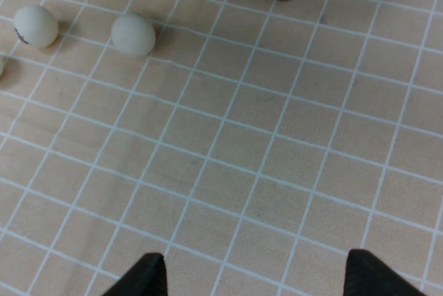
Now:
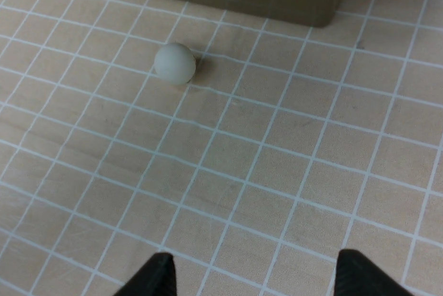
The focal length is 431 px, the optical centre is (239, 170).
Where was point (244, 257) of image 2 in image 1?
[204, 233]
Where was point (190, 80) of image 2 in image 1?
[150, 53]
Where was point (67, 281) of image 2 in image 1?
[21, 260]
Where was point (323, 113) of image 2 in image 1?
[285, 89]
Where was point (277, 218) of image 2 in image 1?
[239, 194]
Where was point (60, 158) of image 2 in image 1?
[13, 132]
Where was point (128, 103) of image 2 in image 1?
[85, 75]
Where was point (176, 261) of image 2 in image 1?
[136, 238]
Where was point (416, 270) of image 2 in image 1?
[372, 244]
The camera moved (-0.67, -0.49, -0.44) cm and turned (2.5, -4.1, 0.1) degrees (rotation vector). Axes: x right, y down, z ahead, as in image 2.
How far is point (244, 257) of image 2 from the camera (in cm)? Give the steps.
Same point in image 1: (204, 233)
Lens distortion: small
Corrected for the turn = (204, 233) rotated by (-2.5, 4.1, -0.1) degrees = (235, 252)
Shift in x = 235 - 244 = -9 px, too small to triangulate
Depth by eye ≈ 35.5 cm
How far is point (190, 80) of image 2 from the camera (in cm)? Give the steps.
Same point in image 1: (150, 53)
Lens distortion: small
Corrected for the turn = (150, 53) rotated by (-2.5, 4.1, -0.1) degrees = (182, 74)
Shift in x = 182 - 190 = -8 px, too small to triangulate
Depth by eye ≈ 43.0 cm
